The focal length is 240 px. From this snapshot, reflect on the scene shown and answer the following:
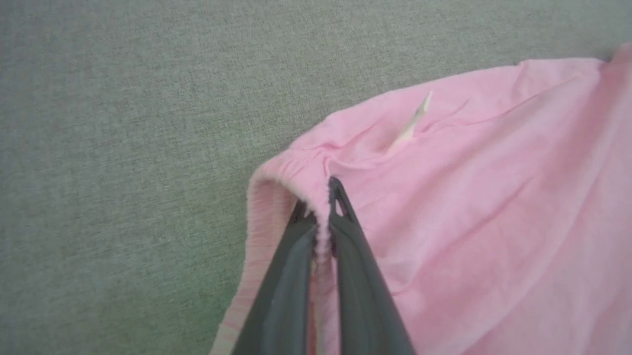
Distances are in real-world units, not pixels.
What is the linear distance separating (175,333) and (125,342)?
0.022 metres

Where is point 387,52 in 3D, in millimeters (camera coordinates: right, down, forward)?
(48, -74, 154)

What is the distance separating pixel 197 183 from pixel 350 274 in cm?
9.1

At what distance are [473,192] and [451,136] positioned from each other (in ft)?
0.112

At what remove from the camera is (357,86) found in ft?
0.475

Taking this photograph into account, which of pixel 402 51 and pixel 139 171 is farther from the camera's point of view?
pixel 402 51

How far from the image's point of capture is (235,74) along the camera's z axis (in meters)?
0.138

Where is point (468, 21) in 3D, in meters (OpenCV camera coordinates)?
(0.112, -0.106, 0.171)

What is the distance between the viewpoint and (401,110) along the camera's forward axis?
14.1 centimetres

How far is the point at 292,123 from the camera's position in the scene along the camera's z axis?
13.4 cm

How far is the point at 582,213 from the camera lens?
140 mm

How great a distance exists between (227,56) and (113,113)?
0.223 feet

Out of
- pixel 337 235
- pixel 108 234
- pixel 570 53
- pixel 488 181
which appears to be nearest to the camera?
pixel 337 235

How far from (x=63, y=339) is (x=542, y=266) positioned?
0.792ft

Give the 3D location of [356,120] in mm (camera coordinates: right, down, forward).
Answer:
(24, -27, 135)

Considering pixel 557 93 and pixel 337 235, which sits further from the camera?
pixel 557 93

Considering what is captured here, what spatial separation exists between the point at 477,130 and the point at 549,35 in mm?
124

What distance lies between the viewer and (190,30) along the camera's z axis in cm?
14.2

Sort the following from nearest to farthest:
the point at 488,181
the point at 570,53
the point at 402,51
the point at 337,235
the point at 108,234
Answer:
the point at 337,235
the point at 108,234
the point at 488,181
the point at 402,51
the point at 570,53

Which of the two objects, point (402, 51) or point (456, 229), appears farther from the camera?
point (402, 51)

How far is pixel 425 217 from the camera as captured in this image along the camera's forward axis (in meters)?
0.122

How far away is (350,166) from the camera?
123 mm

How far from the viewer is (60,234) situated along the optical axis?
10.9 cm
